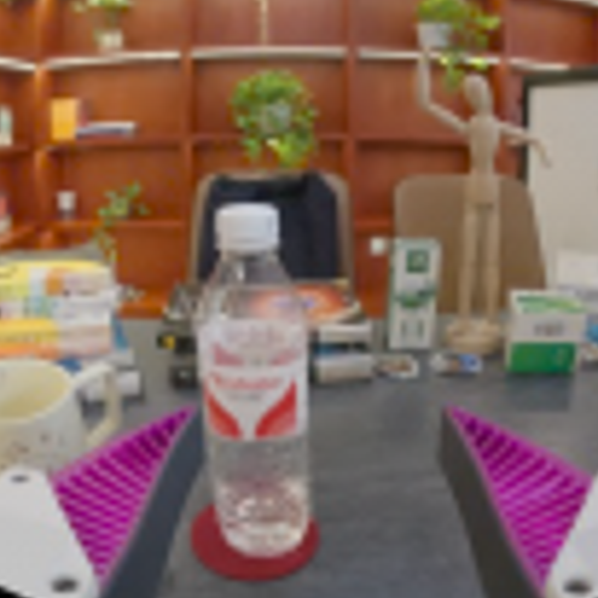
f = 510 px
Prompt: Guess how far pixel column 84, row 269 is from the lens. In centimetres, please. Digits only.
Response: 54.5

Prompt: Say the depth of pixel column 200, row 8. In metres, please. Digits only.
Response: 2.225

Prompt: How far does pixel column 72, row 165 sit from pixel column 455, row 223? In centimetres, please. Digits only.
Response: 213.0

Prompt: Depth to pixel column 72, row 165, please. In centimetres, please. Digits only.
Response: 248.1

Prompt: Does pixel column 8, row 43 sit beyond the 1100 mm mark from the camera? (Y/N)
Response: Y

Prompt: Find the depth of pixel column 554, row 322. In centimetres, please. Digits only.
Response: 50.5

